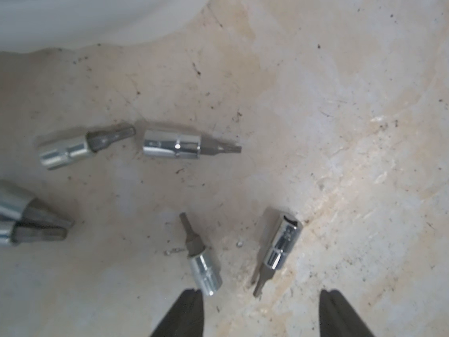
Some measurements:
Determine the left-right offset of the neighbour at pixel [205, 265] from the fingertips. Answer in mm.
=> 19 millimeters left
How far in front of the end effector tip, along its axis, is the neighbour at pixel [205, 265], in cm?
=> 1.6 centimeters
